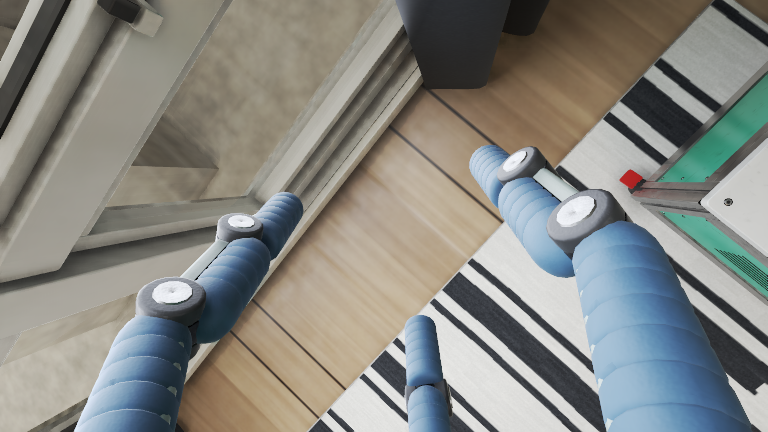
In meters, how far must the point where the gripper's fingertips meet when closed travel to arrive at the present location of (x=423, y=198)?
0.795

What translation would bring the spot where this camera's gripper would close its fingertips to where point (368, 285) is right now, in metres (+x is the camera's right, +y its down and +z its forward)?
(-0.047, 0.170, 0.844)

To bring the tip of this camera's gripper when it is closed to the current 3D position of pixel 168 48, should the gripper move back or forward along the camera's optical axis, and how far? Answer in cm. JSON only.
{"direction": "forward", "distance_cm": 19.8}

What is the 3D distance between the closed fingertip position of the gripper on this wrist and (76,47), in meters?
0.336

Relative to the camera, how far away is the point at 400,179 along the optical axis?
96.3cm

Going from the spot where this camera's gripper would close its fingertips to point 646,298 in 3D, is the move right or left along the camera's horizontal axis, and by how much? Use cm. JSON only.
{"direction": "right", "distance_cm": 3.4}

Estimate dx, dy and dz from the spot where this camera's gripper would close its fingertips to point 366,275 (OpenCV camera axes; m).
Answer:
(-0.052, 0.143, 0.842)

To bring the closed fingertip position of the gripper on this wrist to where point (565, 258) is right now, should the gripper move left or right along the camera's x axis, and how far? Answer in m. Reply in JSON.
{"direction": "right", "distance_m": 0.034}

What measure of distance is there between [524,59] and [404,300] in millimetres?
647

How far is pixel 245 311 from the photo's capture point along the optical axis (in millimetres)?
1104

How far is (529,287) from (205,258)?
2.977ft

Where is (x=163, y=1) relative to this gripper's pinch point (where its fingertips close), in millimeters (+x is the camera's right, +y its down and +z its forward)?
(-195, -198, 161)

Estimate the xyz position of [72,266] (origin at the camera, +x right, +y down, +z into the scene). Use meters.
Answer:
(-0.390, 0.063, 0.477)

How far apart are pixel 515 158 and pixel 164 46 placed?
0.373 m

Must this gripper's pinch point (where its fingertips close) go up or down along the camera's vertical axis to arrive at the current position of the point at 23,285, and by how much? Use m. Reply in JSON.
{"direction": "down", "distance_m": 0.062}

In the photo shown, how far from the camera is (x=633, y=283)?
6.1 centimetres

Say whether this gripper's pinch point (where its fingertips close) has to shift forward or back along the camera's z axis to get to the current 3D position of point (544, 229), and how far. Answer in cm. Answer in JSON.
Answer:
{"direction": "back", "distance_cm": 7.9}

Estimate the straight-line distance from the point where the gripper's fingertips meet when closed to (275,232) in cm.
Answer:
5.4

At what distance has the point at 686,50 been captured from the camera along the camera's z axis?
0.794 meters

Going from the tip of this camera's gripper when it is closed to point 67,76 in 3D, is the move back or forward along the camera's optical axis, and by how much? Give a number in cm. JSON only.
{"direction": "forward", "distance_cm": 15.9}
